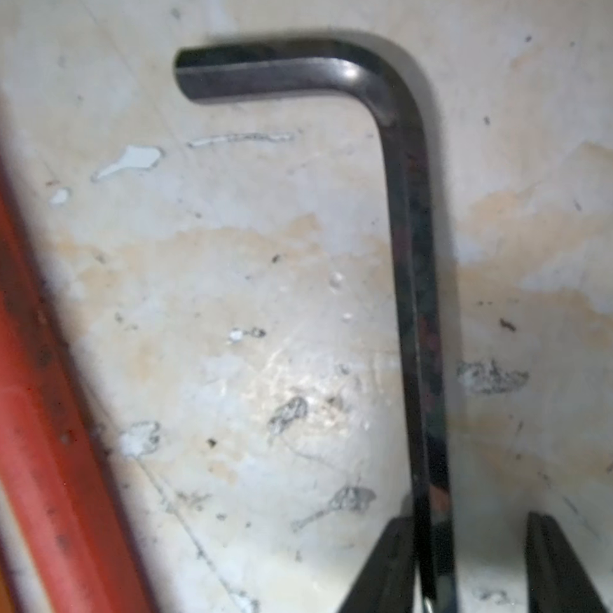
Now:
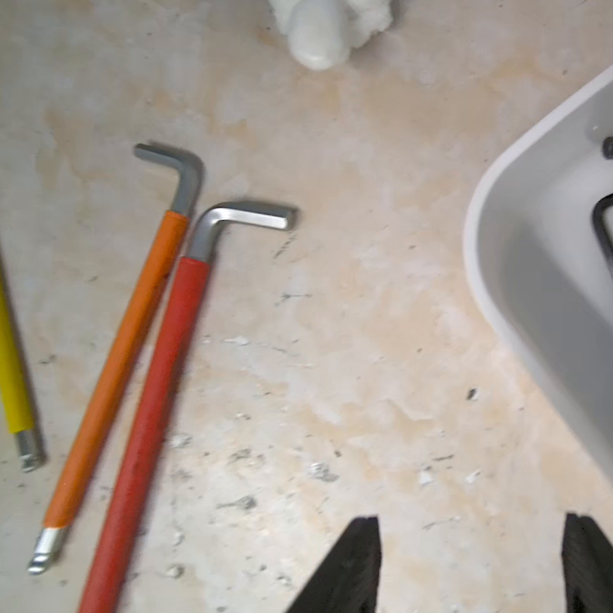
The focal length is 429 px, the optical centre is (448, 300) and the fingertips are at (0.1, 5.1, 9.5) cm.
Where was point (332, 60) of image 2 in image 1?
out of view
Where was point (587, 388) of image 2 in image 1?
out of view
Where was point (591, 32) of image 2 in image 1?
out of view
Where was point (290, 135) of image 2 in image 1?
out of view
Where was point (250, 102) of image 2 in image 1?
out of view
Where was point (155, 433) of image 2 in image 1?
[72, 444]
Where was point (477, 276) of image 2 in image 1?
out of view
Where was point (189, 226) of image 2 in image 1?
out of view
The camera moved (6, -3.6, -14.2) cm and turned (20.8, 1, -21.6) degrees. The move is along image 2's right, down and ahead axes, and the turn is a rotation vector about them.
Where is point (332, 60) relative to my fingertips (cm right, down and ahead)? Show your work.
In image 1: out of view, so can't triangulate
Depth by eye ≈ 20.7 cm
Right of the camera ≈ -5.6 cm
Down from the camera ≈ -10.8 cm
From the fingertips = (right, down, depth) − fingertips = (-5.6, -10.8, 20.7) − (0.1, 5.1, 9.5) = (-5.7, -15.9, 11.2) cm
If I closed now, would that point be between the fingertips? no
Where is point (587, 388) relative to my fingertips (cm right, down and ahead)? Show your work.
In image 1: out of view, so can't triangulate
Depth by eye ≈ 22.0 cm
Right of the camera ≈ 7.1 cm
Down from the camera ≈ 4.2 cm
From the fingertips = (right, down, depth) − fingertips = (7.1, 4.2, 22.0) − (0.1, 5.1, 9.5) = (7.0, -0.9, 12.5) cm
If I closed now, would that point be between the fingertips? no
